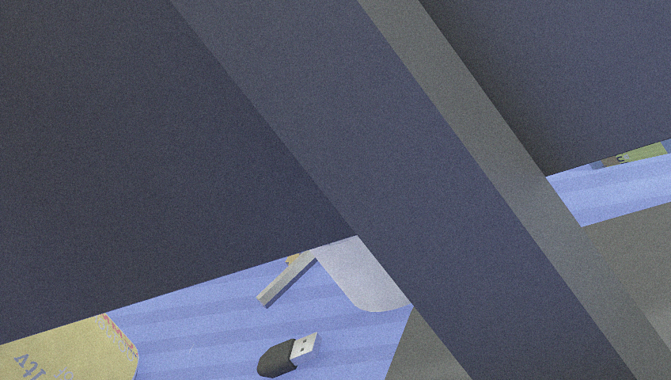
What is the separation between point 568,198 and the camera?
75.0cm

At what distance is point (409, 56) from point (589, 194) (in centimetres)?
23.0

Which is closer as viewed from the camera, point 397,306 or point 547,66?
point 547,66

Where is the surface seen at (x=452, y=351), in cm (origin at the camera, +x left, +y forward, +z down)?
(-3.9, 60.7, 5.4)

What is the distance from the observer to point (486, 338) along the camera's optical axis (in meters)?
0.597

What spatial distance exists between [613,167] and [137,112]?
0.225 metres

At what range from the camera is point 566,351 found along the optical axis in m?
0.589

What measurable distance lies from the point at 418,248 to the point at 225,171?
3.17 inches

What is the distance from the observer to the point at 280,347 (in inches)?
30.80

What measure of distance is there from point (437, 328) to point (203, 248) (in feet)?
0.323

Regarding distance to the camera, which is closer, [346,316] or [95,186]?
[95,186]

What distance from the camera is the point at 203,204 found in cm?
63.6

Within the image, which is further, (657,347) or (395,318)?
(395,318)

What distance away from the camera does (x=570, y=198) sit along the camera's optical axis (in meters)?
0.749

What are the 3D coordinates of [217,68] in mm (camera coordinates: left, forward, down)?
(38, 590, -39)

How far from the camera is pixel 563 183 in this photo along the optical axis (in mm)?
761

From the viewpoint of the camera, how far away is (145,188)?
25.18 inches
